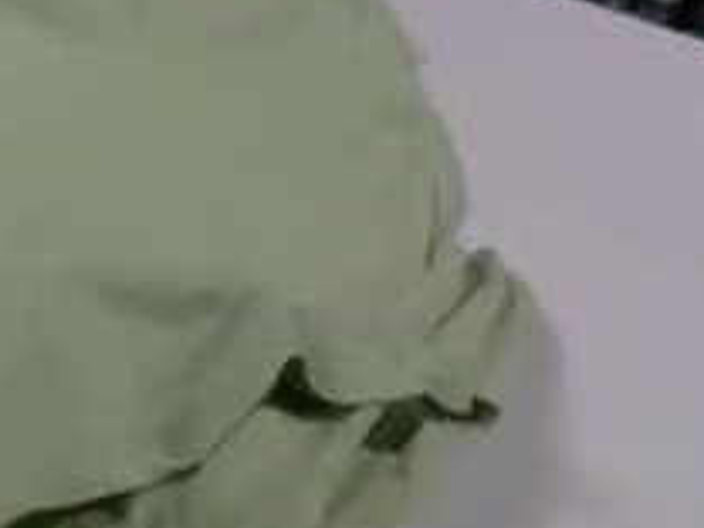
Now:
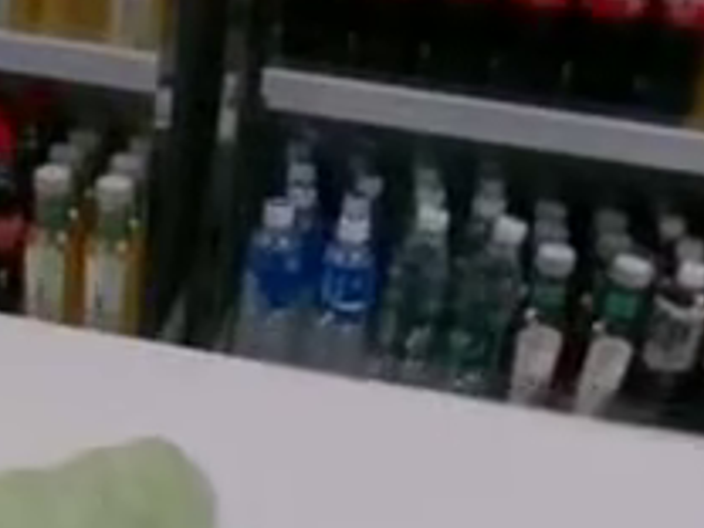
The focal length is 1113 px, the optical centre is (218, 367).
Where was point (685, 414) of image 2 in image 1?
out of view
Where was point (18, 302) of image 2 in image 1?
out of view
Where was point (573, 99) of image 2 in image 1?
out of view
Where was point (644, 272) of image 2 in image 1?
out of view
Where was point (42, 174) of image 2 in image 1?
out of view
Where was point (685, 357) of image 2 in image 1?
out of view
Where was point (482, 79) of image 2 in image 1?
out of view
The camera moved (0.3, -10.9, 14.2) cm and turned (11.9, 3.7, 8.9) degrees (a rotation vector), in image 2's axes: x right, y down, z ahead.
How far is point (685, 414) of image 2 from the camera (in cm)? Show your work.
In image 1: out of view, so can't triangulate
Estimated depth ≈ 122.4 cm
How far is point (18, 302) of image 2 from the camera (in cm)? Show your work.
In image 1: out of view, so can't triangulate
Estimated depth ≈ 130.6 cm
